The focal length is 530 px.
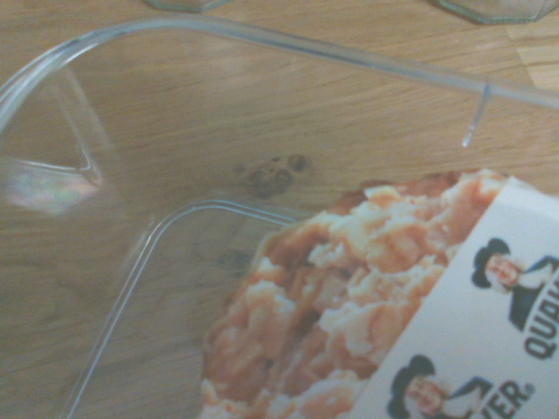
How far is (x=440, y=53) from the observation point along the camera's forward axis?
23.5cm

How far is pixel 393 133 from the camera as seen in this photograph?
0.22m

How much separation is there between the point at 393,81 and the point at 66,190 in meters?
0.14

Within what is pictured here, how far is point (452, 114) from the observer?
0.22 m

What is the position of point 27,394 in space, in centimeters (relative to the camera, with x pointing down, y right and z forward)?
(6.2, -8.5, 18.0)

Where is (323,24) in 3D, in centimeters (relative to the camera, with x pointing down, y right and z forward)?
(-8.5, 2.0, 24.3)

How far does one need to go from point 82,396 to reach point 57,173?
8.8 centimetres

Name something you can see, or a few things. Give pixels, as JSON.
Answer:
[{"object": "container", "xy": [263, 38]}, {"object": "cereal", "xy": [350, 298]}]

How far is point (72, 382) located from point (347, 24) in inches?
7.33

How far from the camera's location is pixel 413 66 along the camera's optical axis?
231mm

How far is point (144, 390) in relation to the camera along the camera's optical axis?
0.18m

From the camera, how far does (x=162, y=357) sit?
18.6cm

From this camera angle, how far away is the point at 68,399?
180 mm

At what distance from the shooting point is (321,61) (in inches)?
9.26

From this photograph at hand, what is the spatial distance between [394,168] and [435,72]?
0.166ft
